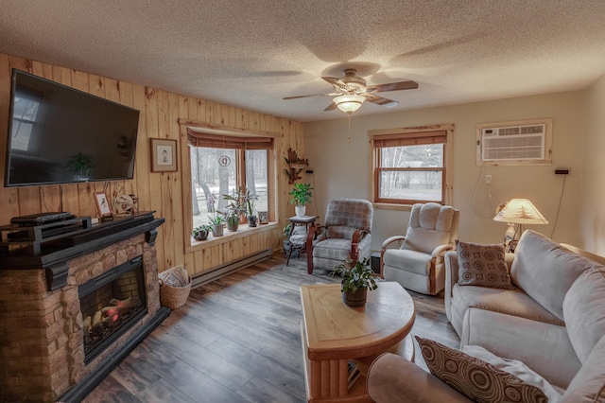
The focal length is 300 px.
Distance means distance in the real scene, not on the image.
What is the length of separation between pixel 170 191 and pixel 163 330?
151 centimetres

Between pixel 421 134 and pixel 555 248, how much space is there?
8.59ft

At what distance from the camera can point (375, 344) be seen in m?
1.78

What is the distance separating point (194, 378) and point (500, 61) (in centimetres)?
347

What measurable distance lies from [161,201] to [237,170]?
65.2 inches

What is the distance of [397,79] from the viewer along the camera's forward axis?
2924mm

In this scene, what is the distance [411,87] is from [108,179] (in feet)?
8.76

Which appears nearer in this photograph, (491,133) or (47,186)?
(47,186)

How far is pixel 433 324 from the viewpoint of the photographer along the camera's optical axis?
2.78 metres

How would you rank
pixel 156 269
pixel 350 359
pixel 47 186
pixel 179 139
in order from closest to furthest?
pixel 350 359 → pixel 47 186 → pixel 156 269 → pixel 179 139

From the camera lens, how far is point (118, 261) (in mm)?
2492

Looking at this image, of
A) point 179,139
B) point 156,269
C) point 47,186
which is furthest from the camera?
point 179,139

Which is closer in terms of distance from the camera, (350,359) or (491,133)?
(350,359)

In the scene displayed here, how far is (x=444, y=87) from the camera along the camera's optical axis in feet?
10.6

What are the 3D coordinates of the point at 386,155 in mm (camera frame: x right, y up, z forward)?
(1377, 755, 4875)

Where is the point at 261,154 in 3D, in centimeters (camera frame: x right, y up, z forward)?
(-70, 80, 508)

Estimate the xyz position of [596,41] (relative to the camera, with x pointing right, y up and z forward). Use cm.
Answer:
(206, 112, 207)

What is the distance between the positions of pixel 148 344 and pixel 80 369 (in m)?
0.54

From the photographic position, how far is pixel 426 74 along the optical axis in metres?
2.78

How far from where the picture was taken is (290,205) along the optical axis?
539 centimetres

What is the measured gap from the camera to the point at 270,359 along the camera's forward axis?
91.7 inches

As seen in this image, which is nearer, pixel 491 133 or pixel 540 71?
pixel 540 71

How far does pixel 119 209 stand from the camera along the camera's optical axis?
2711 millimetres
